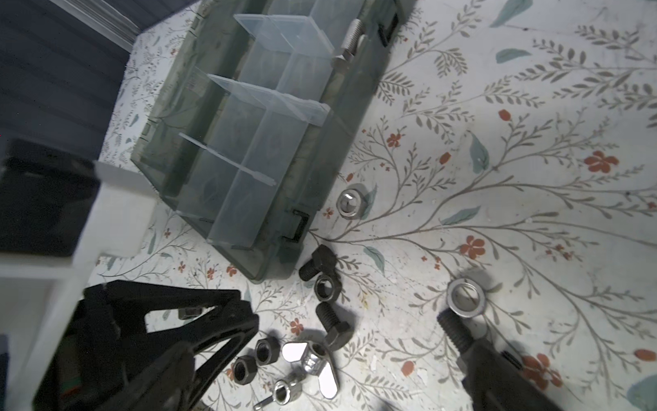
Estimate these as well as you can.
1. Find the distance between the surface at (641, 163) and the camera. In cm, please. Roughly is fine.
16
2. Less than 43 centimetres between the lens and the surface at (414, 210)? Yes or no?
Yes.
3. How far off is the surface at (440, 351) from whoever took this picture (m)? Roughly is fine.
0.19
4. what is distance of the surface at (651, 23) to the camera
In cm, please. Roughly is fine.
17
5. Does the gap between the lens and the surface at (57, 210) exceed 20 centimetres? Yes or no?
No.
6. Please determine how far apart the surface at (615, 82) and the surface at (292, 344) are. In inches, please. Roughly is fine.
12
